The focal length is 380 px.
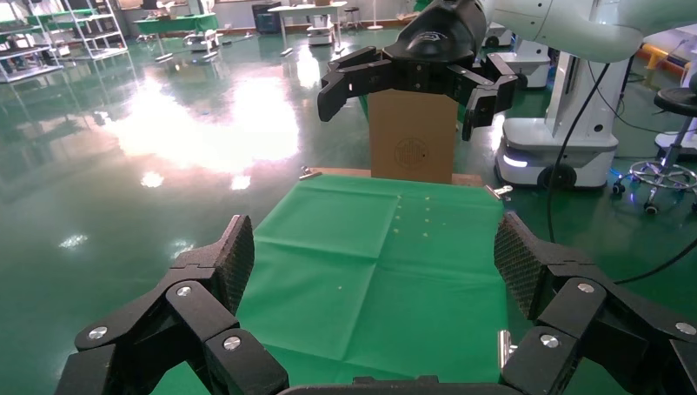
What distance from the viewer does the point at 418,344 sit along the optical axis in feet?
2.033

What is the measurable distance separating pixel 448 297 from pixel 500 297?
0.331 feet

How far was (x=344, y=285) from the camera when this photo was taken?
0.731m

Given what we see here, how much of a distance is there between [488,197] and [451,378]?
1.887ft

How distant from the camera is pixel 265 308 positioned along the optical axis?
678 mm

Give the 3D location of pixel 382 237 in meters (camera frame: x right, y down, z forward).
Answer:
(0.078, 0.093, 0.863)

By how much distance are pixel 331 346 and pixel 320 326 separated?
45mm

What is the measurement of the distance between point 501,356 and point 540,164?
1.882 m

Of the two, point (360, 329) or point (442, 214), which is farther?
point (442, 214)

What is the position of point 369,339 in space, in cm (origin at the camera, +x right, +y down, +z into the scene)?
(3.5, 23.7, 62.2)

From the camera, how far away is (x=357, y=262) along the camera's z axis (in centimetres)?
79.1

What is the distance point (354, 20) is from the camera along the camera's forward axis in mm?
5942

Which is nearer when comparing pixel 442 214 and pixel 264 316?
pixel 264 316

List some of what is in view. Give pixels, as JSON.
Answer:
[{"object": "cardboard box", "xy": [414, 137]}]

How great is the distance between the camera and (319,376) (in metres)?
0.561

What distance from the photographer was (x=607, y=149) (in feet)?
6.670

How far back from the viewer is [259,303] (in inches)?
27.15
